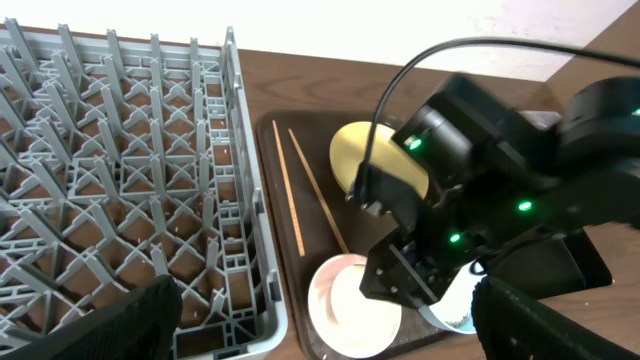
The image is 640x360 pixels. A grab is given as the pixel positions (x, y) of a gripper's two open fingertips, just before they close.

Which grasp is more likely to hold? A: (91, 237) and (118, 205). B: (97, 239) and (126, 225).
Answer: A

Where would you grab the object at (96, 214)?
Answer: [[74, 223], [130, 215]]

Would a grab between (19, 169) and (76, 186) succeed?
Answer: Yes

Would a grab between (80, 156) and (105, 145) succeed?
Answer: No

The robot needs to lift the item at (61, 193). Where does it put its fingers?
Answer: [[33, 185], [62, 170]]

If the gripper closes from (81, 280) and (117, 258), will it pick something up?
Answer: Yes

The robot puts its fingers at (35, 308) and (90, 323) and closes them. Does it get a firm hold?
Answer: No

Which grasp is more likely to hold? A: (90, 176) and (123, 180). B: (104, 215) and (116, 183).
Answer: A

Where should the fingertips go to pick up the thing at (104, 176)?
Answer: [[90, 183], [124, 174]]

